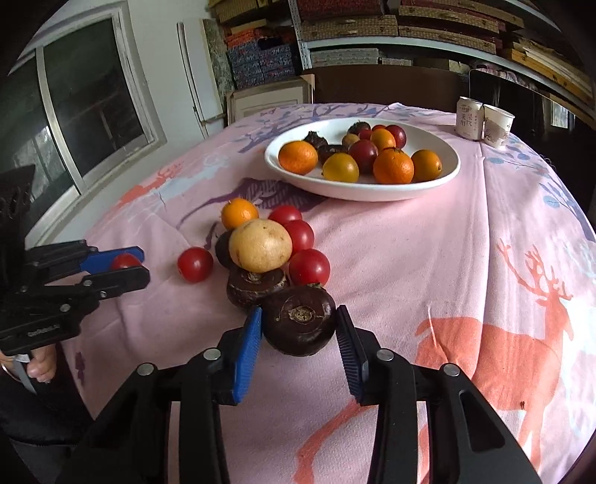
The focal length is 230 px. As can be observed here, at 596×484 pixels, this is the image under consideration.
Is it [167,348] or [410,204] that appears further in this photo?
[410,204]

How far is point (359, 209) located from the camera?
0.728ft

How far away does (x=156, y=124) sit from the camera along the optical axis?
1.045 metres

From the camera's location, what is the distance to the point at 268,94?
118.0 centimetres

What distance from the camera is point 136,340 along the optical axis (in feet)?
0.472

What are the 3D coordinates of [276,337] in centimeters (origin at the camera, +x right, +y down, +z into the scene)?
(-1.2, 4.2, 10.9)

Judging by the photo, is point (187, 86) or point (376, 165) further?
point (187, 86)

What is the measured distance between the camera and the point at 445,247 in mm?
167

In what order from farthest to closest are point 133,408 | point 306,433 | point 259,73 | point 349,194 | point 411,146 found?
1. point 259,73
2. point 411,146
3. point 349,194
4. point 306,433
5. point 133,408

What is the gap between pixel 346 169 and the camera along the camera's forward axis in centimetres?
21.3

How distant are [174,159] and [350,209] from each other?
0.471 metres

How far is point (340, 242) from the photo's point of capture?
0.194 metres

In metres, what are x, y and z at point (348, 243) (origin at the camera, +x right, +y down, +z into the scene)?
(0.042, -0.008, 0.192)

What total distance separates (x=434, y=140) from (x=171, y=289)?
38.8 centimetres

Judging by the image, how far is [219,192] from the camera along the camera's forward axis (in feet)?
0.995

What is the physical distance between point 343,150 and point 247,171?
150 millimetres

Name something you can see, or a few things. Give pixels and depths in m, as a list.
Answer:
- dark brown fruit (300,321): 0.111 m

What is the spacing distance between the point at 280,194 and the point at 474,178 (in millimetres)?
264
